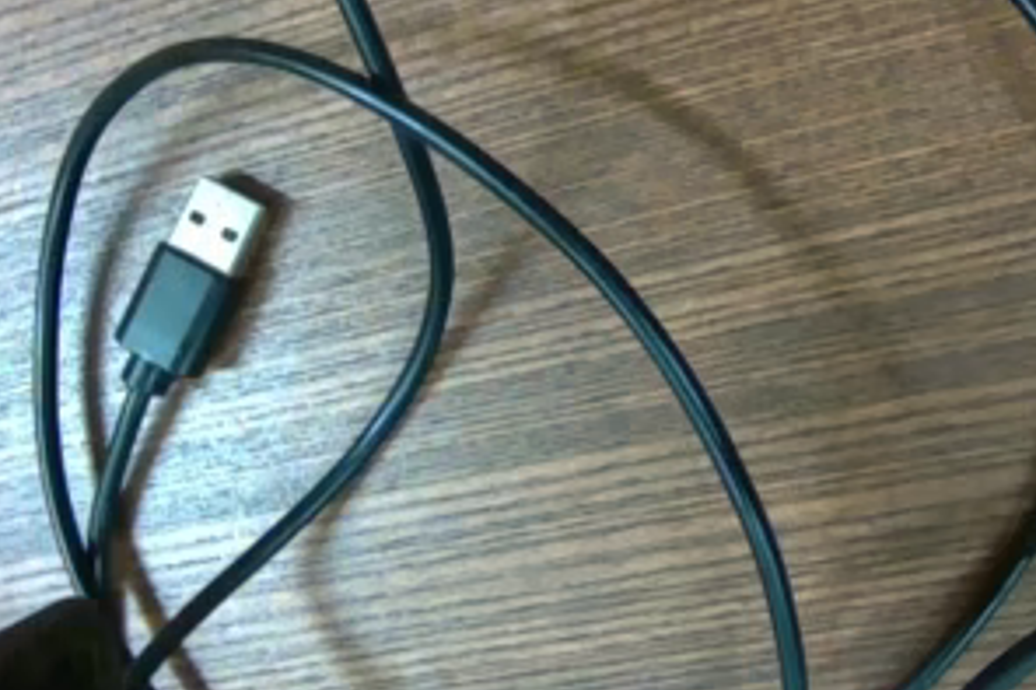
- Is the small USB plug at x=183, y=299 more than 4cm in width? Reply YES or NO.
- NO
